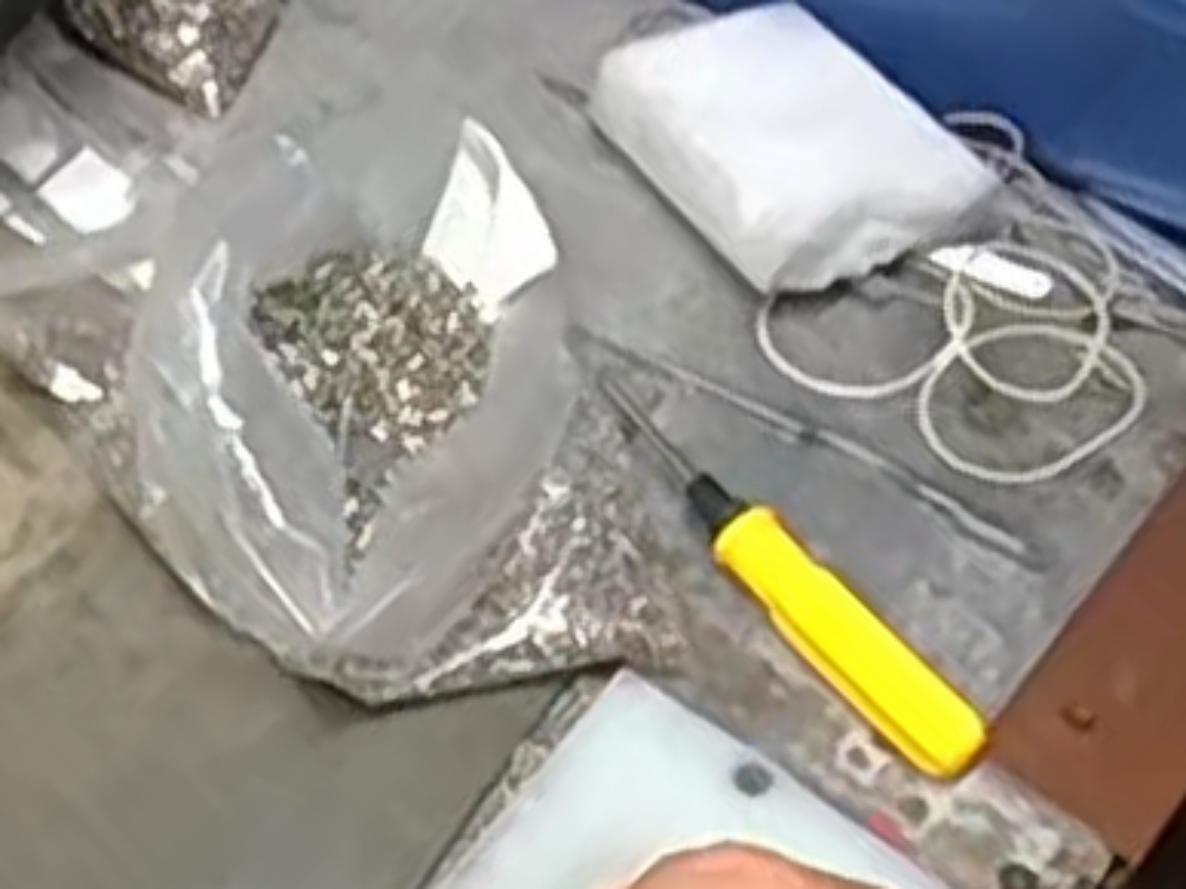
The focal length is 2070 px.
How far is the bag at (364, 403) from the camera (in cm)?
44.5
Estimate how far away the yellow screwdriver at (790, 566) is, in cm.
44.0
